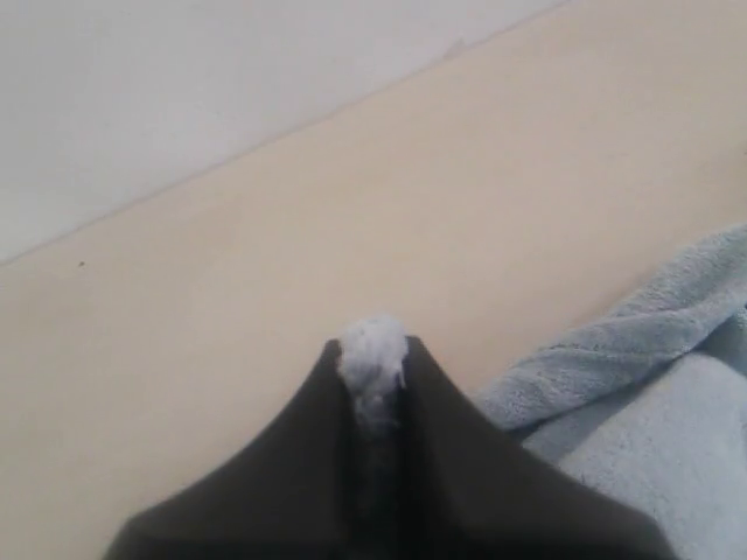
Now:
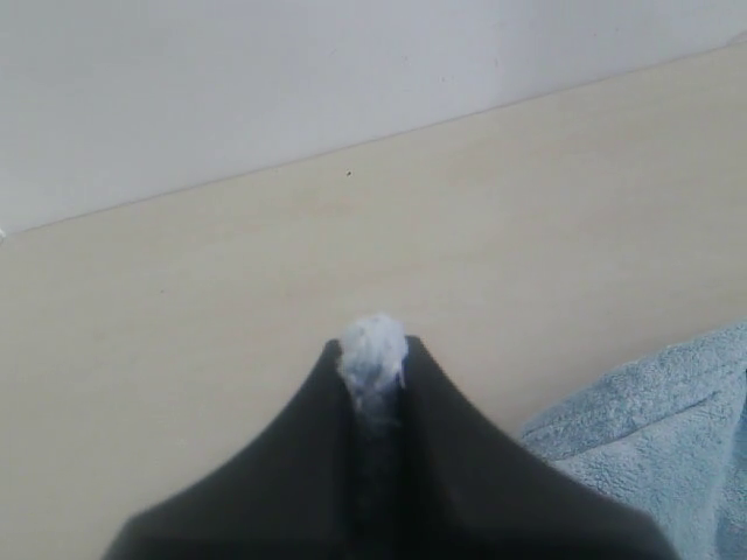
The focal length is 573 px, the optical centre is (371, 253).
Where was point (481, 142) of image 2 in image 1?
[228, 208]
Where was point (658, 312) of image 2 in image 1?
hidden
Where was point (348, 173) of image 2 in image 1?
[85, 268]
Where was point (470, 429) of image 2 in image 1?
on the gripper
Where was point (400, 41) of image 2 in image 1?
[97, 116]
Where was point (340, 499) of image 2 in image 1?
on the gripper
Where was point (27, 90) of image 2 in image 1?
out of view
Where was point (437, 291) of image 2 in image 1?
[186, 412]
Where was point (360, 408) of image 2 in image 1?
on the gripper
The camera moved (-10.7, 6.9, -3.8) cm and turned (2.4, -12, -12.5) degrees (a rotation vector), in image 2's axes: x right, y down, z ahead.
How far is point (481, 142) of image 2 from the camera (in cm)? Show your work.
Same point in image 1: (228, 208)
Lens distortion: small
With the camera's turn undone = (228, 208) rotated by (-2.4, 12, 12.5) degrees = (360, 217)
Shift in x = 360 - 481 = -121 px
Pixels from centre = 360 - 371 = -11 px
Depth = (focal length · move right - pixels from centre · move ahead) / shift = (573 · (-10.7) - (-11) · (-3.8)) / (-121) = (-6131.1 - 41.8) / (-121) = -6172.9 / (-121) = 51.0 cm
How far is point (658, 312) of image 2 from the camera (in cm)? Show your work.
Same point in image 1: hidden, so can't triangulate
Estimated depth ≈ 35.6 cm
